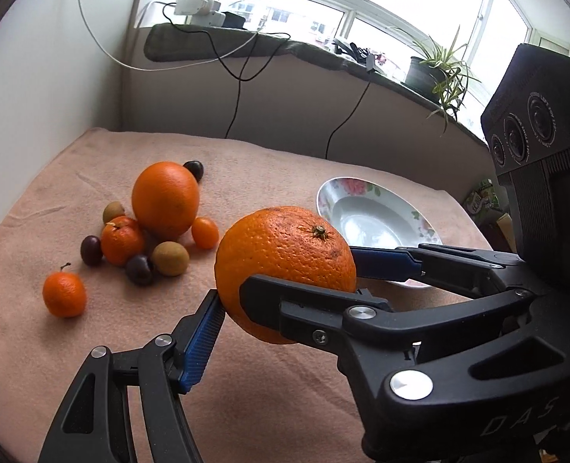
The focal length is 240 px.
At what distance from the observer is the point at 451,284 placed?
10.1 centimetres

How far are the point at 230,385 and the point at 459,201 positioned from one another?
1019mm

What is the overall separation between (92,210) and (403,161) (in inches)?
27.68

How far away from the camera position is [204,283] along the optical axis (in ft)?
0.58

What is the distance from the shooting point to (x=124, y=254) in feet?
0.51

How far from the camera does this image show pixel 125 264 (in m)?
0.16

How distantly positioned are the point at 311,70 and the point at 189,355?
513 mm

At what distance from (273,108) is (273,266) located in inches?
17.88

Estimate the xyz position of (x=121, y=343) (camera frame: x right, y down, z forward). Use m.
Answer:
(-0.112, 0.076, 0.121)

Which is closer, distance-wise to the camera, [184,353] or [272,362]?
[184,353]

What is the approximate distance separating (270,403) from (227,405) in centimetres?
2.8

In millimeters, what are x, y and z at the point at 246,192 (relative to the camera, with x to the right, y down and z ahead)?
(-46, -46, 277)

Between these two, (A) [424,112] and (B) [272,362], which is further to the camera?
(A) [424,112]

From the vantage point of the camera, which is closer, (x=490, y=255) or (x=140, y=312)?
(x=490, y=255)

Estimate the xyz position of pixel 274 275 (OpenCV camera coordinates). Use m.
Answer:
(-0.004, 0.017, 0.090)

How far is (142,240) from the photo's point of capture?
0.17 m

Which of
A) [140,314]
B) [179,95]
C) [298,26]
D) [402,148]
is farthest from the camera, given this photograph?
[298,26]

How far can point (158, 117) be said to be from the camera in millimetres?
426

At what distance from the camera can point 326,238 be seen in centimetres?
10.6

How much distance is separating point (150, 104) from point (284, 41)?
311 millimetres

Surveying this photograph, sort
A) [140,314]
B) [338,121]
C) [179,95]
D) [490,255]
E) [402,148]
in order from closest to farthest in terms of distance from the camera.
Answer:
[490,255], [140,314], [179,95], [338,121], [402,148]

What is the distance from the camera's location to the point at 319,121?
488 millimetres

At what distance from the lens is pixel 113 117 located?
0.37m
